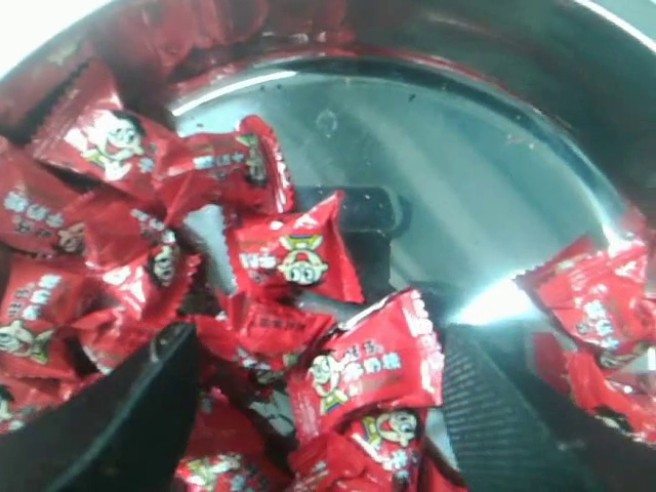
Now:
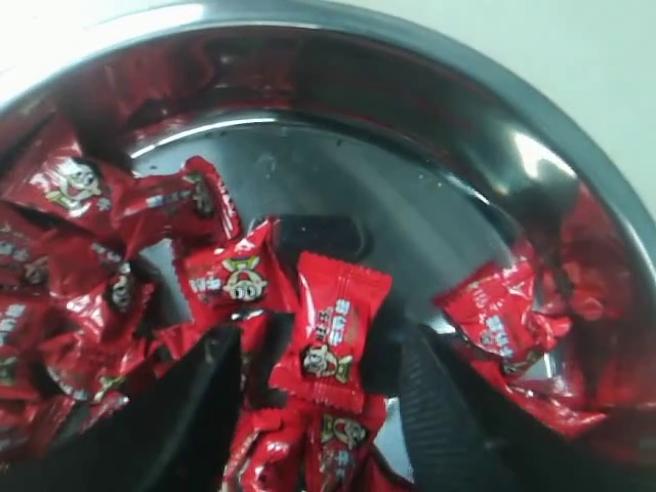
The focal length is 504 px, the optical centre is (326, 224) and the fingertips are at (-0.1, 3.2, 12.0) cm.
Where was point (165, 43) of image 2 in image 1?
out of view
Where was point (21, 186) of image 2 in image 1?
[54, 143]
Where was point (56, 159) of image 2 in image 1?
[94, 113]
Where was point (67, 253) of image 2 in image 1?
[105, 220]
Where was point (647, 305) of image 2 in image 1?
out of view
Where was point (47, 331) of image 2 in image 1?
[83, 305]
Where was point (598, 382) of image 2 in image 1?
out of view
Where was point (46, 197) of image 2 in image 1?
[83, 156]
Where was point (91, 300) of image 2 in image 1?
[131, 273]
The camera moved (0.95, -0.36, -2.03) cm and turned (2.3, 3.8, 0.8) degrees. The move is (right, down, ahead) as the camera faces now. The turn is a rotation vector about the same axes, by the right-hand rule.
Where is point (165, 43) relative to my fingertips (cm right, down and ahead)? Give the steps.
In image 1: out of view, so can't triangulate
Depth: about 13.5 cm
Right of the camera = (x - centre x) * depth / focal length = (165 - 326) * 13.5 / 504 = -4.3 cm
Down from the camera = (y - centre y) * depth / focal length = (43 - 224) * 13.5 / 504 = -4.8 cm
From the fingertips = (right, down, depth) - fingertips = (-4.3, -4.8, 13.5) - (-0.1, 3.2, 12.0) = (-4.2, -8.0, 1.5) cm
Between the fingers? no
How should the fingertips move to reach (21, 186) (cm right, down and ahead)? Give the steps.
In image 1: (54, 143)
Lens distortion: small
Without the rotation = (54, 143) rotated by (-2.3, -3.8, -0.8) degrees = (10, 165)
Shift in y = 165 - 186 = -21 px
Pixels from centre = 165 - 224 = -59 px
Depth = (focal length * move down - pixels from centre * move ahead) / shift = (504 * (-0.36) - (-59) * (-2.03)) / (-21) = (-181.44 - 119.77) / (-21) = -301.21 / (-21) = 14.3 cm
Right of the camera = (x - centre x) * depth / focal length = (21 - 326) * 14.3 / 504 = -8.7 cm
Down from the camera = (y - centre y) * depth / focal length = (186 - 224) * 14.3 / 504 = -1.1 cm
From the fingertips = (right, down, depth) - fingertips = (-8.7, -1.1, 14.3) - (-0.1, 3.2, 12.0) = (-8.6, -4.3, 2.3) cm
Between the fingers? no
